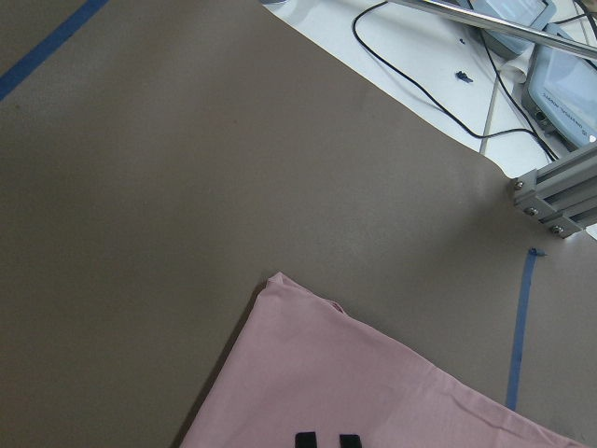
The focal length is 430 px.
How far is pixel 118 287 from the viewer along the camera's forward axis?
239 millimetres

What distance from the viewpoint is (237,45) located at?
335mm

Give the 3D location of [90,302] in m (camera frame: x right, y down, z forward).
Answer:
(-0.111, 0.041, 0.231)

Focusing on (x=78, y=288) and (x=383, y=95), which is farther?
(x=383, y=95)

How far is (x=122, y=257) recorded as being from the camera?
246 mm

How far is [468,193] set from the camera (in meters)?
0.382

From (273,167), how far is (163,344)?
0.460ft

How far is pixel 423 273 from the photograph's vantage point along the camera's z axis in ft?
1.083

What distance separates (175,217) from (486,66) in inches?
23.00

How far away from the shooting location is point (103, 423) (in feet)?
0.703

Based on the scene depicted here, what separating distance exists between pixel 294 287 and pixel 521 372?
0.198 metres

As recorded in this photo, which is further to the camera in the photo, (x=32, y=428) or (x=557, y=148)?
(x=557, y=148)

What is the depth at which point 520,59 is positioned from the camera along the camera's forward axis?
0.685 m

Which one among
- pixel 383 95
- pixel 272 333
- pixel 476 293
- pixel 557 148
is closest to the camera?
pixel 272 333

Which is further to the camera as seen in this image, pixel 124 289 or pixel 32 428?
pixel 124 289

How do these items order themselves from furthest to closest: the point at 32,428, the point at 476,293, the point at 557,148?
the point at 557,148 → the point at 476,293 → the point at 32,428

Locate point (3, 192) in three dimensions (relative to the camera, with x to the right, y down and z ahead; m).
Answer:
(-0.159, -0.018, 0.232)

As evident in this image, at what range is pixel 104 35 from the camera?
0.291 m

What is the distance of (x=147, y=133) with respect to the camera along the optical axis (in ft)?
0.914

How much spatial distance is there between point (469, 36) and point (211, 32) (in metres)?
0.497

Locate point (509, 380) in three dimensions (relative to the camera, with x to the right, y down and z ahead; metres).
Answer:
(0.160, 0.117, 0.328)

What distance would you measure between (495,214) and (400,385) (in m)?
0.187

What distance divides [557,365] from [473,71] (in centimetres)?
45.1
